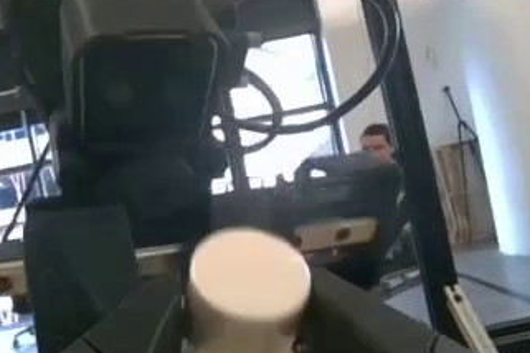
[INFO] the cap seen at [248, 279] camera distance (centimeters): 9.4
